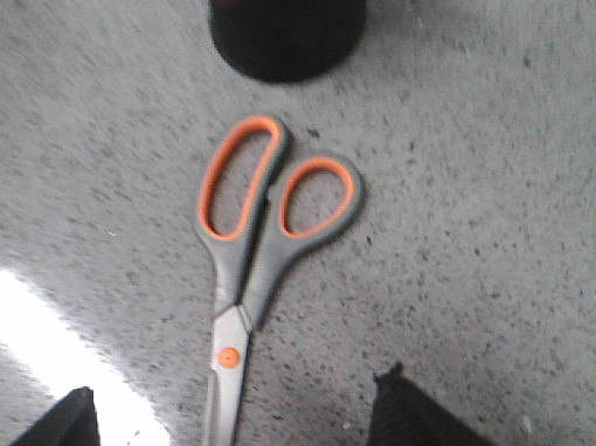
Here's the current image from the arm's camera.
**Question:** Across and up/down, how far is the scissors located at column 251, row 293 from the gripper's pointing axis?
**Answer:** Right 0.8 cm and down 3.3 cm

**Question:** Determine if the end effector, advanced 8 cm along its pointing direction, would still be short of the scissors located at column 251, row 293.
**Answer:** Yes

